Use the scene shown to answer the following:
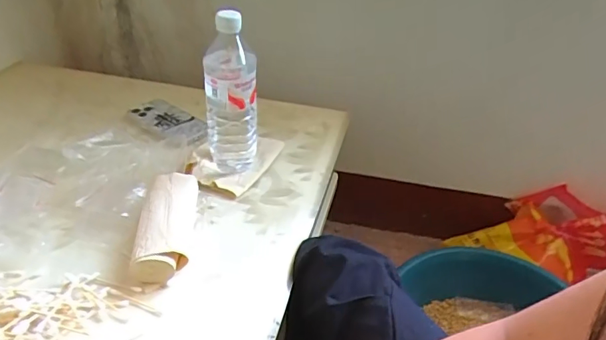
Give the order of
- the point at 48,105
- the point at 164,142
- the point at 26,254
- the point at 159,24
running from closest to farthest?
the point at 26,254, the point at 164,142, the point at 48,105, the point at 159,24

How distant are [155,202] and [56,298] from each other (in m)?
0.14

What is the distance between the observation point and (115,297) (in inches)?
19.64

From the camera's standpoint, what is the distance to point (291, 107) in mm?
785

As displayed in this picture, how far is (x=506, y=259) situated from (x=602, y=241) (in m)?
0.21

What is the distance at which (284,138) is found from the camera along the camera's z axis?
2.366ft

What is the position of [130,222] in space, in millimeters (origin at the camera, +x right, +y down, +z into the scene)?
(-211, 65, 580)

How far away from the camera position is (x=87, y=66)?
1089mm

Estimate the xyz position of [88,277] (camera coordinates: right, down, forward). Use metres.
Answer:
(-0.233, 0.117, 0.514)

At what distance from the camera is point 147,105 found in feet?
2.51

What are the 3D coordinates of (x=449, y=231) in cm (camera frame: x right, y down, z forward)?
(33.3, 13.9, 107.8)

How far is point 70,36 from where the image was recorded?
1068mm

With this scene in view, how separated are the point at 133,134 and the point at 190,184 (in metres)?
0.20

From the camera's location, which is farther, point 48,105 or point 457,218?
point 457,218

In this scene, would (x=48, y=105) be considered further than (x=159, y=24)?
No

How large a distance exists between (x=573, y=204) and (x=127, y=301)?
0.86 meters

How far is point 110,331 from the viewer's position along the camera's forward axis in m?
0.47

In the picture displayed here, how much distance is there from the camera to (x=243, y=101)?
1.969 ft

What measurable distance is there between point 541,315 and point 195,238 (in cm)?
37.6

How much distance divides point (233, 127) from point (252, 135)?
30 mm

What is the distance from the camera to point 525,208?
0.99 m

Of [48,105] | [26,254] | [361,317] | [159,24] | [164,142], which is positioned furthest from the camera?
[159,24]

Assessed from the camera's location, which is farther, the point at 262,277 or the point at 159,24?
the point at 159,24
